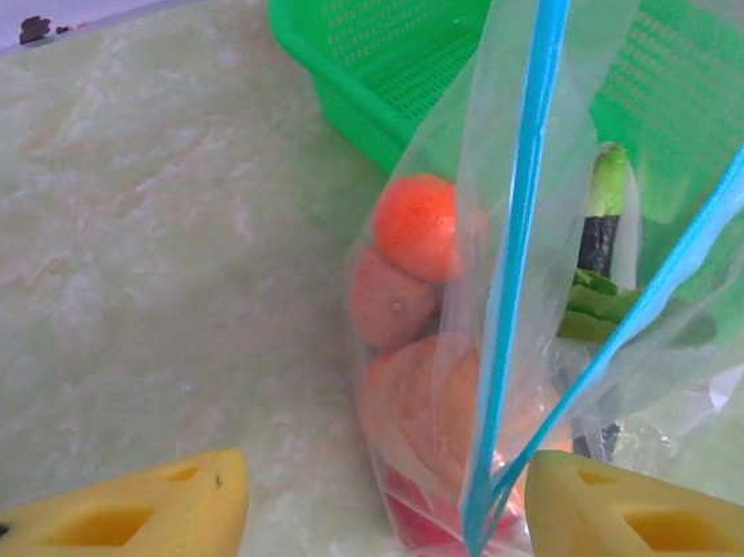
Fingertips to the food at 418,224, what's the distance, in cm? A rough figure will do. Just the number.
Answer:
17
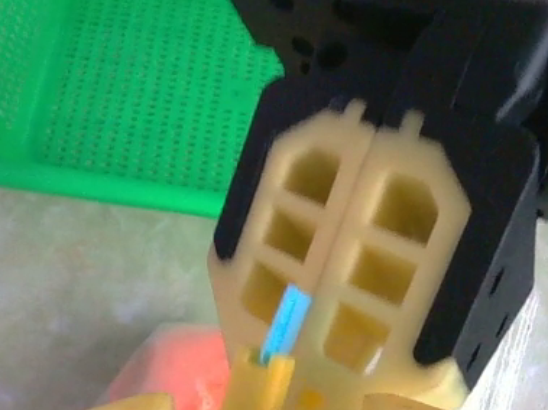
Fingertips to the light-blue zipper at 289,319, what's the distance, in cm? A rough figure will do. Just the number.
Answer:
1
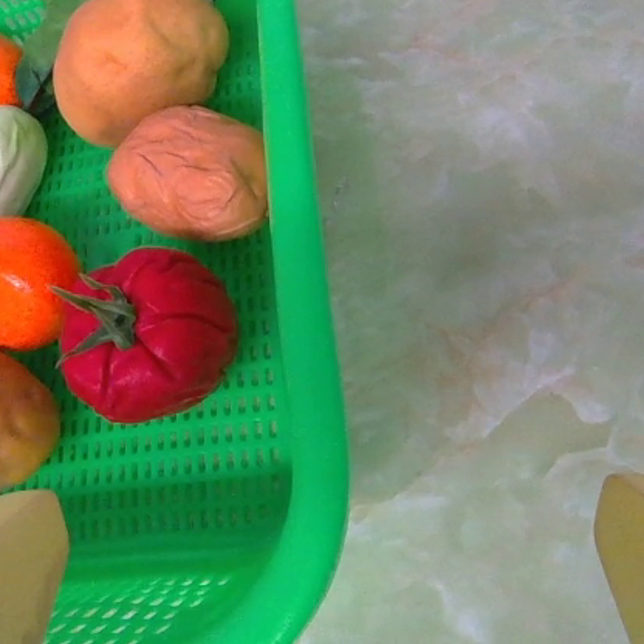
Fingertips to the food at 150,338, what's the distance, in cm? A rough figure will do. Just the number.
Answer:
15
